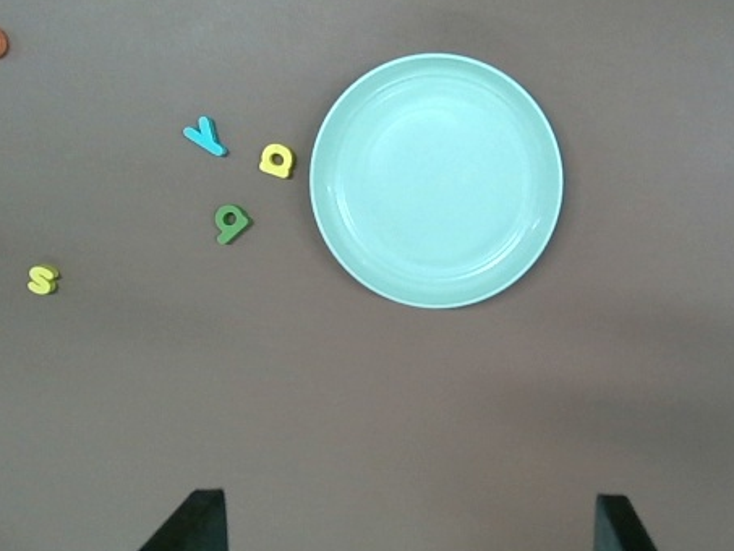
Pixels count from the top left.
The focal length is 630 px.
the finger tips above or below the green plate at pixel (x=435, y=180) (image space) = Below.
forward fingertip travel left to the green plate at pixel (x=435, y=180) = 36cm.
